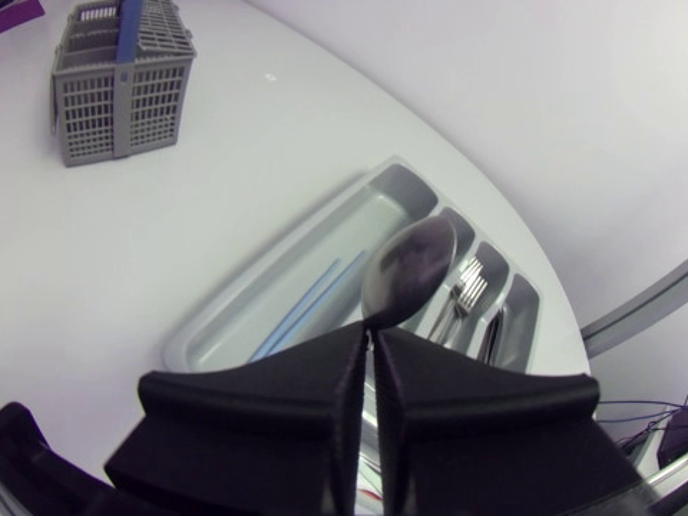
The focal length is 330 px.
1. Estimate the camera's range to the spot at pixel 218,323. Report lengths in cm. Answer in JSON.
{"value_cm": 24}
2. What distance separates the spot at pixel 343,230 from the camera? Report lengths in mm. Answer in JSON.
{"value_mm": 374}
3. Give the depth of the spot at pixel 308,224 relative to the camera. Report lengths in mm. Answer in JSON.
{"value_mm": 290}
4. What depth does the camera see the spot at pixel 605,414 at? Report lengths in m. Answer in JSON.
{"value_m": 0.71}
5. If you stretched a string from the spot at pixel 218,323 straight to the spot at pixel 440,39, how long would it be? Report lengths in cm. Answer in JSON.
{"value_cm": 67}
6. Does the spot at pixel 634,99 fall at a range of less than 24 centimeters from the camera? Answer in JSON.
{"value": false}
